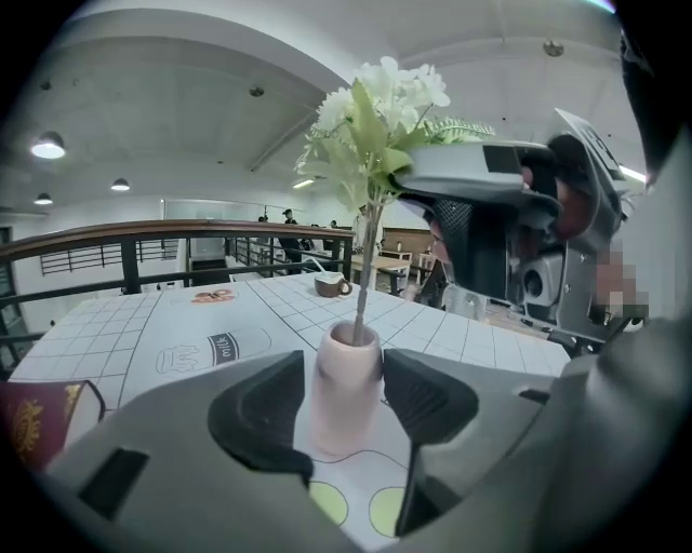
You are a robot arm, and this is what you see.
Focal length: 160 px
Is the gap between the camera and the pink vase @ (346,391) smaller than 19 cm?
yes
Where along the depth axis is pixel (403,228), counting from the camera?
419.0 cm
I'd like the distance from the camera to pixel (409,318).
40.5 cm
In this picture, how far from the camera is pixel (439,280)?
116.7 cm
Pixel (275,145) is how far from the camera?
308.2 cm
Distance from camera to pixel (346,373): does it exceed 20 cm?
no
